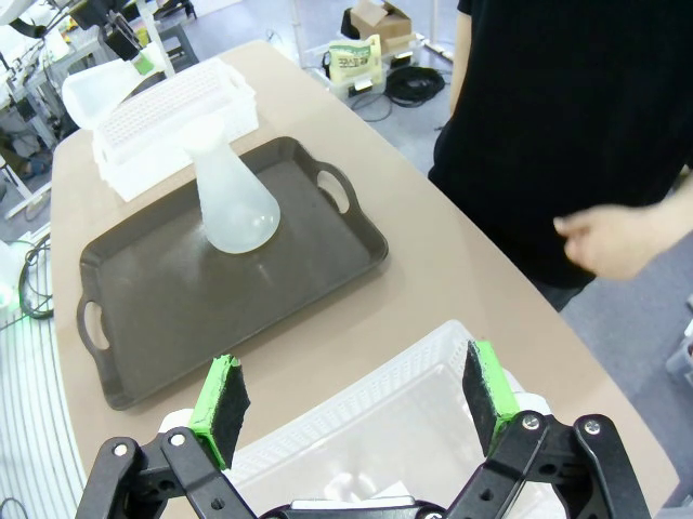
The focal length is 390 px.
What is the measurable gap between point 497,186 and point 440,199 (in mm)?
82

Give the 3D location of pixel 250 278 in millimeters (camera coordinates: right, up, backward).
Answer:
(-121, -15, -478)

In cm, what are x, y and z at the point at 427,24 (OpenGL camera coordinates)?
(59.1, 181.5, -250.3)

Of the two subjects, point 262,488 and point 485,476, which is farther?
point 262,488

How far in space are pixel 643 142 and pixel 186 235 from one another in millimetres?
593

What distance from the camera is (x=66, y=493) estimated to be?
457 millimetres

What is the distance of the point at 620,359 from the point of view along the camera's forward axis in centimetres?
118.8

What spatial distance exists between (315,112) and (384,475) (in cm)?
57.5

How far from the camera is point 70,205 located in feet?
2.007

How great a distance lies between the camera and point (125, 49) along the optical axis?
0.425 m

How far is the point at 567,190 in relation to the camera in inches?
16.63

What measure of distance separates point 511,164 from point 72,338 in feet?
2.137

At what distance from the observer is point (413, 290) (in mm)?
453

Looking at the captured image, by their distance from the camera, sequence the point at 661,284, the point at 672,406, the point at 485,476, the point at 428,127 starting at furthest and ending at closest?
the point at 428,127
the point at 661,284
the point at 672,406
the point at 485,476

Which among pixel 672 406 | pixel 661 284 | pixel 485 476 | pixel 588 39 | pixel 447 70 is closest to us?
pixel 485 476

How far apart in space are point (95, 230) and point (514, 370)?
655 millimetres

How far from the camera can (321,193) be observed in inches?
21.28

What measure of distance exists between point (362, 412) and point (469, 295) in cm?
18.2

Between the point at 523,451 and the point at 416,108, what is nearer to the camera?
the point at 523,451

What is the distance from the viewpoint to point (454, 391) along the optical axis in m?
0.383

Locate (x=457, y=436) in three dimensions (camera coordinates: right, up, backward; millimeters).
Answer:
(110, -171, -358)

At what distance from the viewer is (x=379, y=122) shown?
192.8cm
